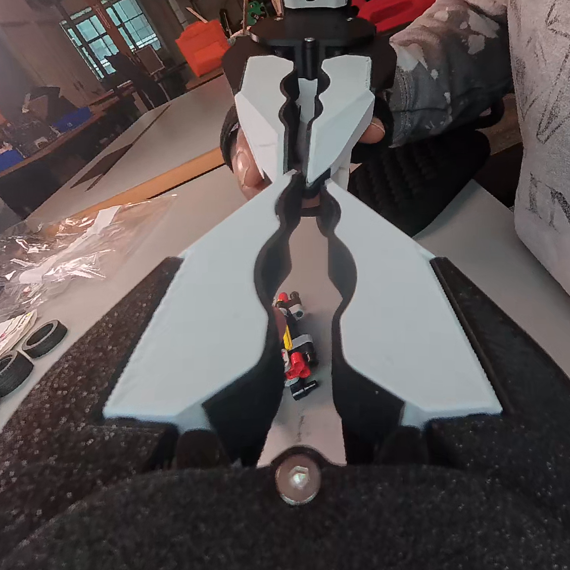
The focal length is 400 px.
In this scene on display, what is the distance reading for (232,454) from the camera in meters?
0.063

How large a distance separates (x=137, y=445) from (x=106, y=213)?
72.7 cm

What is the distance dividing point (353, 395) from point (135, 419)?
3.7 centimetres

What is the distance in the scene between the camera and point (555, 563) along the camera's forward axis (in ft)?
0.157

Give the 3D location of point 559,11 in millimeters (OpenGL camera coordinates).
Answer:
(109, 109, -135)

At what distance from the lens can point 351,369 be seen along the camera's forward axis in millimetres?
74

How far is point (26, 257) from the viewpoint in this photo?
0.652 m

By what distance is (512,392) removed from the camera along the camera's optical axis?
0.068 m

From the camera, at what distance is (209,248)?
10.0 centimetres

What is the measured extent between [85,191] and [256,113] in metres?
0.868

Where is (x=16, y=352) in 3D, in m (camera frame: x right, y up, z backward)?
(-0.274, -0.062, -0.453)

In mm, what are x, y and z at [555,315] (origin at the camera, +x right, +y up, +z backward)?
(152, -16, -217)

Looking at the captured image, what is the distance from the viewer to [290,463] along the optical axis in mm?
59

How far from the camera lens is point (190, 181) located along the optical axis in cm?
72.8

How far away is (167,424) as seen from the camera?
0.068 meters
